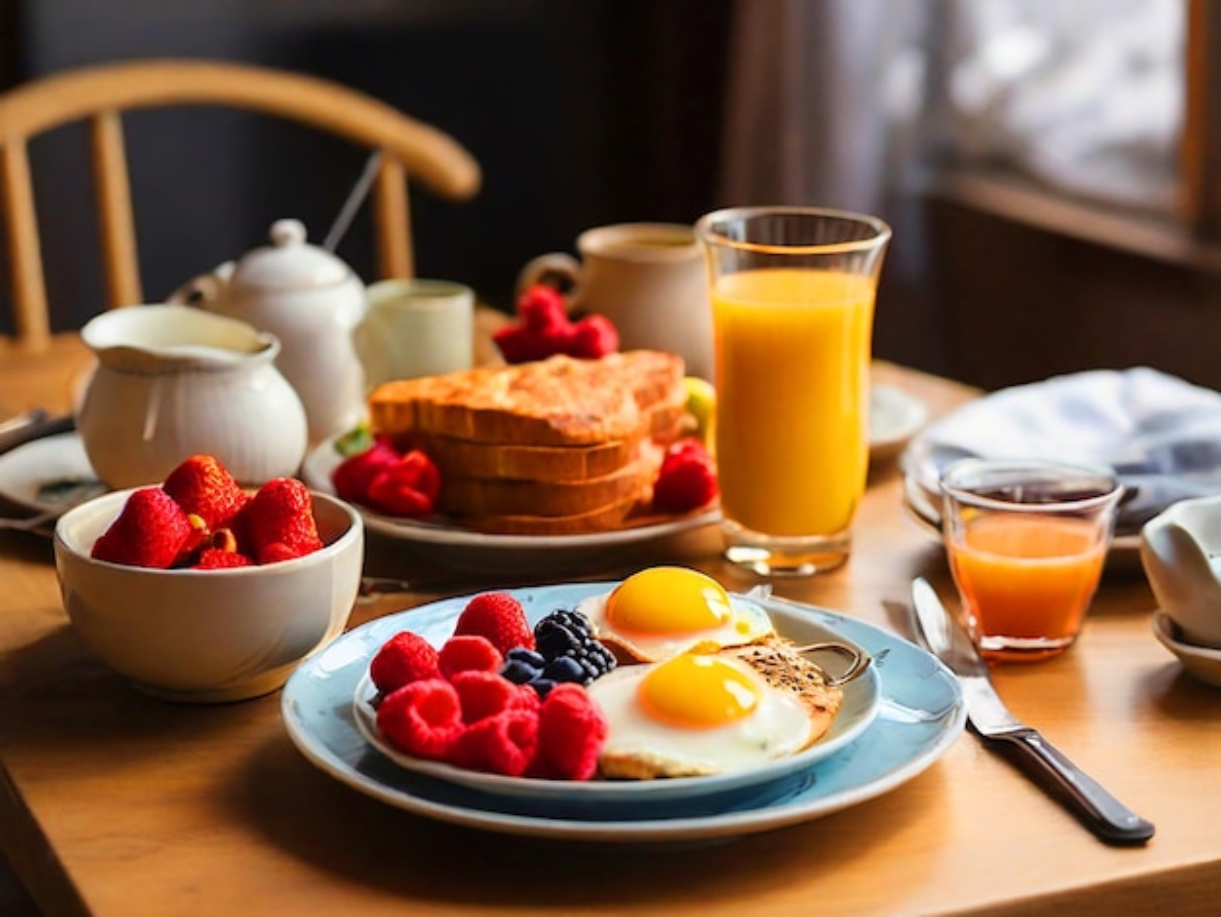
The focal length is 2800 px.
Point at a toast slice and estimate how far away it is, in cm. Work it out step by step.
Location: (537, 400)
Edge pixels: (369, 412), (681, 389)
Span in the image = √((681 − 369)² + (412 − 389)²) = 313 px
Actual span ≈ 14.9 cm
Distance from the camera = focal length × actual span / span in the image = 2800 × 14.9 / 313 = 133.3 cm
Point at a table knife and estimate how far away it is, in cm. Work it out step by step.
Location: (1019, 732)
Edge pixels: (911, 584), (1126, 843)
Span in the image = √((1126 − 911)² + (843 − 584)²) = 337 px
Actual span ≈ 13.2 cm
Distance from the camera = focal length × actual span / span in the image = 2800 × 13.2 / 337 = 109.7 cm
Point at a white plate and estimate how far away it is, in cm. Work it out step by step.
Location: (685, 818)
Edge pixels: (293, 742), (948, 742)
Span in the image = 948 − 293 = 655 px
Actual span ≈ 24.6 cm
Distance from the camera = focal length × actual span / span in the image = 2800 × 24.6 / 655 = 105.2 cm
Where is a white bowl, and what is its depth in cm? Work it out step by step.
Location: (207, 607)
Edge pixels: (67, 607), (352, 603)
Span in the image = √((352 − 67)² + (607 − 603)²) = 285 px
Actual span ≈ 11.4 cm
Distance from the camera = focal length × actual span / span in the image = 2800 × 11.4 / 285 = 112.0 cm
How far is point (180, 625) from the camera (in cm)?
111.0
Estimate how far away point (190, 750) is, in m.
1.10
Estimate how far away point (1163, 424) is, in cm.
138.9
